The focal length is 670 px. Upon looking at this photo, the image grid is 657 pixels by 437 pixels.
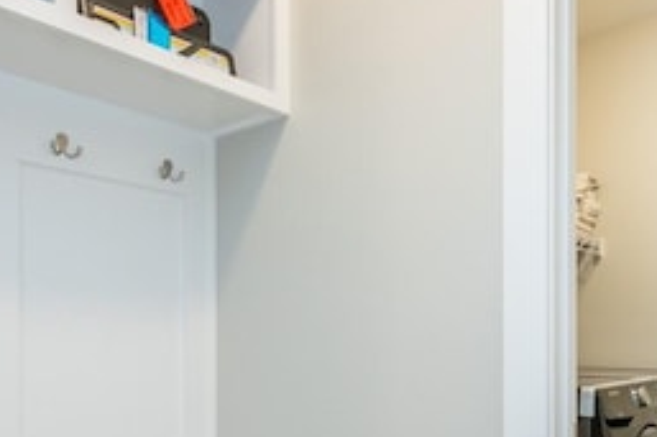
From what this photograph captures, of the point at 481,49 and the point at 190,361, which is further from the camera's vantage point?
the point at 190,361

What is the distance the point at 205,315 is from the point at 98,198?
0.41 meters

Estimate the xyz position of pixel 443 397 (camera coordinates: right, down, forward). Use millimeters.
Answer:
(234, 367, 1311)

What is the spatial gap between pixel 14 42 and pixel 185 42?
365mm

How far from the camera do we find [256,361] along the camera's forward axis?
1687 millimetres

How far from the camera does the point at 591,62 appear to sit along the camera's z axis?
3407 mm

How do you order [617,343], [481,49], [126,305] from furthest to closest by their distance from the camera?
[617,343] > [126,305] > [481,49]

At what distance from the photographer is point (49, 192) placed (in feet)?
5.06

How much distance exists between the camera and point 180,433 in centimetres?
170

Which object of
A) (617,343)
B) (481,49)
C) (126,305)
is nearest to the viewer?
(481,49)

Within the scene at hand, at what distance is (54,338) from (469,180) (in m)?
0.97

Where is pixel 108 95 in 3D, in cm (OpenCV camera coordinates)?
(-50, -26, 162)

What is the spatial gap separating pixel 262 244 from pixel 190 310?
0.90 feet

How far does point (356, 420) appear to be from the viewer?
145 cm

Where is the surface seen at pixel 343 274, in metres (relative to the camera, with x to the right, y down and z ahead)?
(0.04, 0.14, 1.53)

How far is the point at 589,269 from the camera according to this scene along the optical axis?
3.21 m

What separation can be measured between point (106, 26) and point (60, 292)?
58 cm

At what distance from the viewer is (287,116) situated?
5.61 ft

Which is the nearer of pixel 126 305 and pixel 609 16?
pixel 126 305

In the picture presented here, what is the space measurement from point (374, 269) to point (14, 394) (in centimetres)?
83

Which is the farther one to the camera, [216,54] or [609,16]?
[609,16]

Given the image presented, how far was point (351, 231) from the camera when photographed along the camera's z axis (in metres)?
1.53

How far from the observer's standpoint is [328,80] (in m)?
1.64
